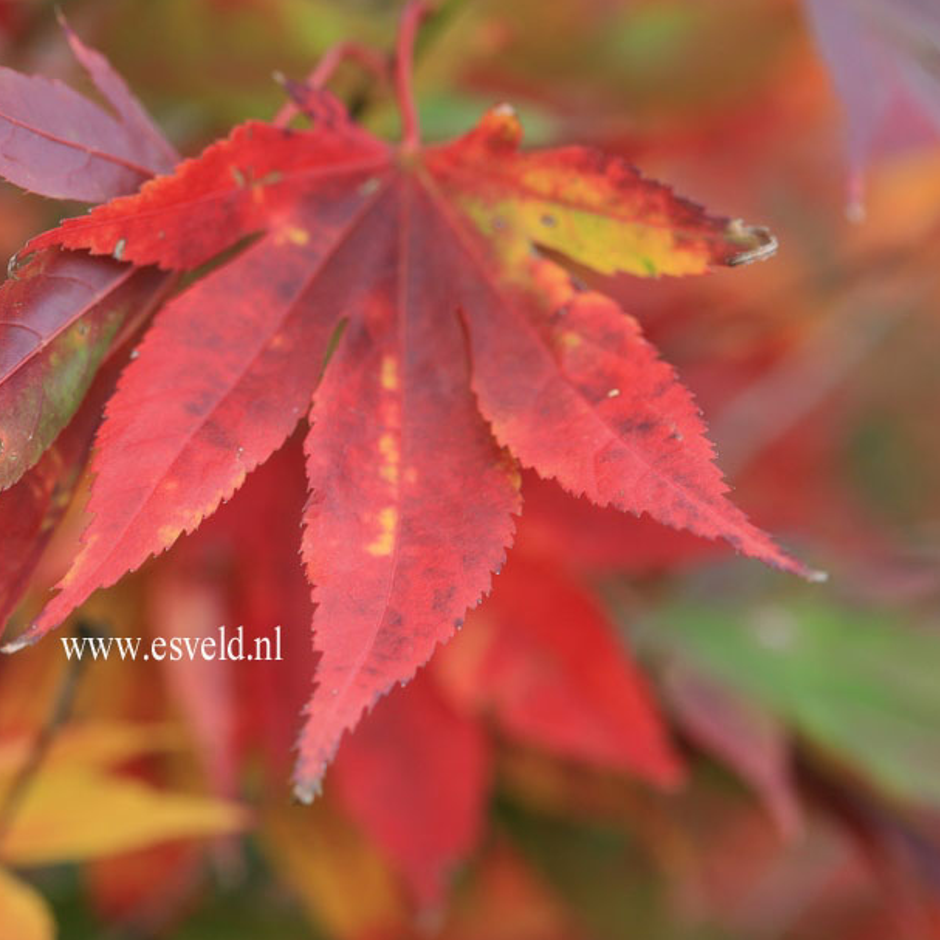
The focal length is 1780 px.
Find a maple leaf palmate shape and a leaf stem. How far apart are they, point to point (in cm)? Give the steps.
Maple leaf palmate shape: pixel (398, 367), depth ~ 17.5 cm
Leaf stem: pixel (408, 68), depth ~ 19.0 cm
Offset across the image ~ 3.3 cm
Depth offset = 19.0 - 17.5 = 1.5 cm
Straight-line distance = sqrt(offset across the image**2 + depth offset**2) = sqrt(3.3**2 + 1.5**2) = 3.6 cm
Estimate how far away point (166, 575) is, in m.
0.25
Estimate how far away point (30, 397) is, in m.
0.16
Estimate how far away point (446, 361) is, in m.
0.18
